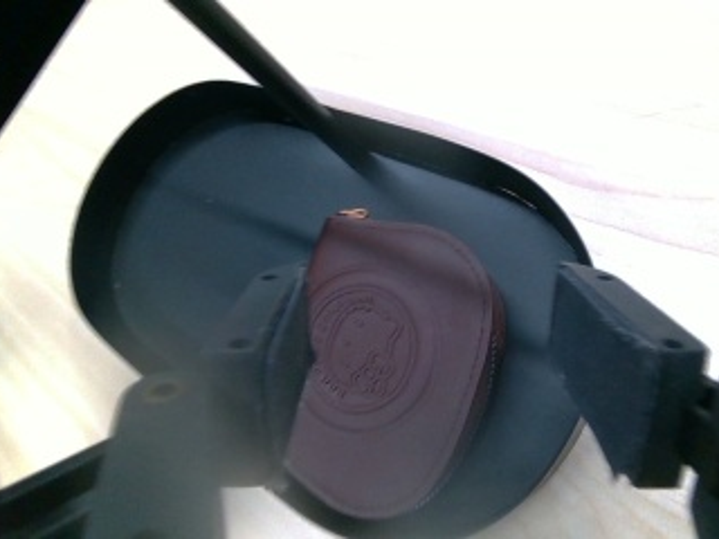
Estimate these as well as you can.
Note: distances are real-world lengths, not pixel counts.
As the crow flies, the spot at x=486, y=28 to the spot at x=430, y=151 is 8.1 cm.
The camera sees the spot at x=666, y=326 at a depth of 7.4 cm.
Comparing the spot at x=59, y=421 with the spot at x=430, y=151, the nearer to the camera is the spot at x=430, y=151.
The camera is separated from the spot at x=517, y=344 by 18.5 cm.
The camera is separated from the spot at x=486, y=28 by 24.2 cm.
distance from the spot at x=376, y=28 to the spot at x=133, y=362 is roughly 22.4 cm
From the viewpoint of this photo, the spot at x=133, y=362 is 25.5 cm away.
